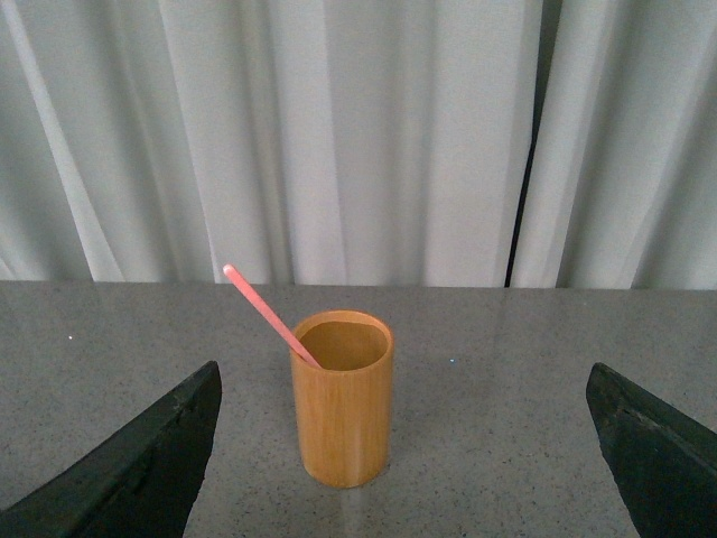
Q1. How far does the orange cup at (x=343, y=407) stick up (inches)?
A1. 5.1 in

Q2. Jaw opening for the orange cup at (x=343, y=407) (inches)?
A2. 2.9 in

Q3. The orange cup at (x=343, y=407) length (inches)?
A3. 5.8 in

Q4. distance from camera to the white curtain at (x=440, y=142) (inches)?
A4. 21.6 in

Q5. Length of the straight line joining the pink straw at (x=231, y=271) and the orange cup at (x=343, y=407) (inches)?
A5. 5.0 in

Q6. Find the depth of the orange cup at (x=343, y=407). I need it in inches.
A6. 12.7 in

